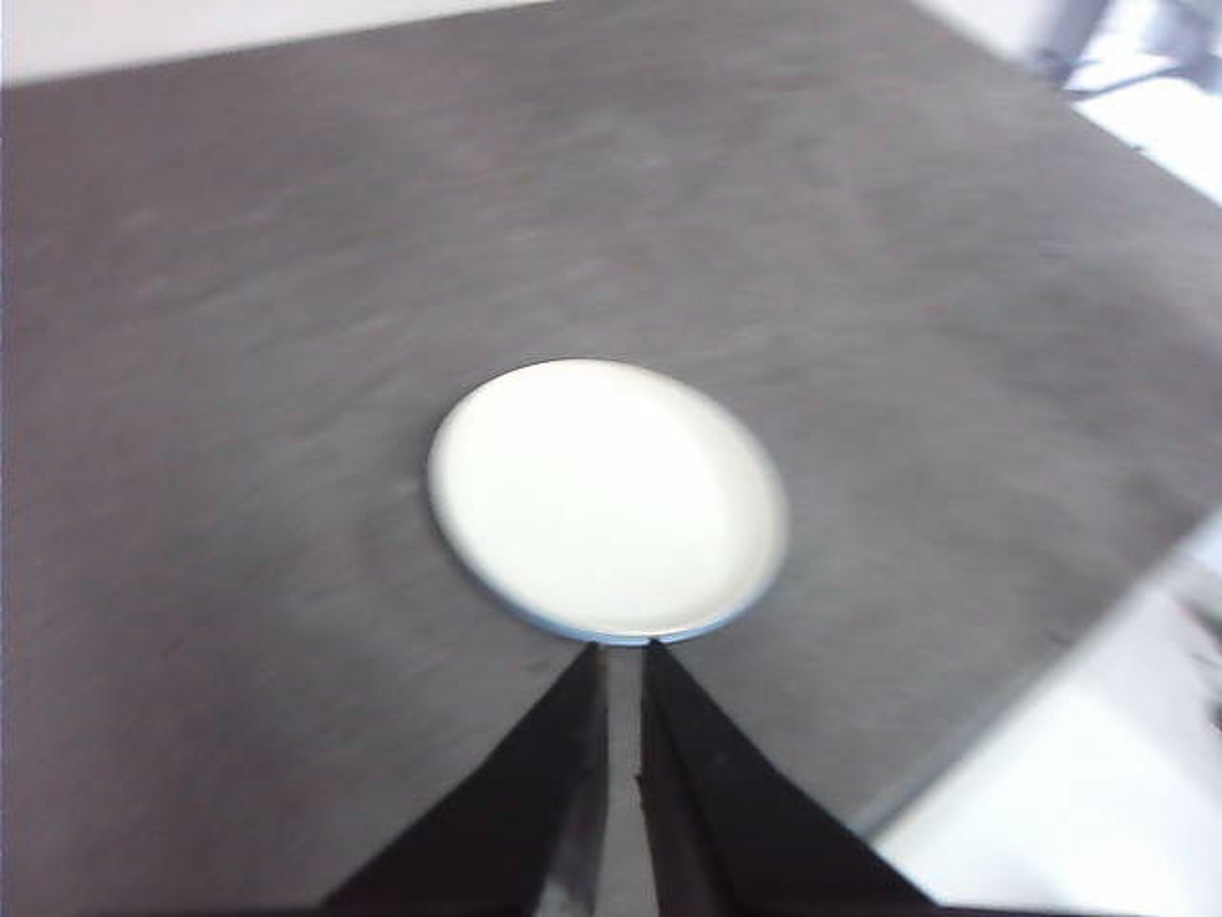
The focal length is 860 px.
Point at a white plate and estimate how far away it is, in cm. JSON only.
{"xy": [600, 491], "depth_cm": 53.4}
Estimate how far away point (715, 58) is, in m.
0.908
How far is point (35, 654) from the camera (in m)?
0.422
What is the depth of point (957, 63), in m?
0.999
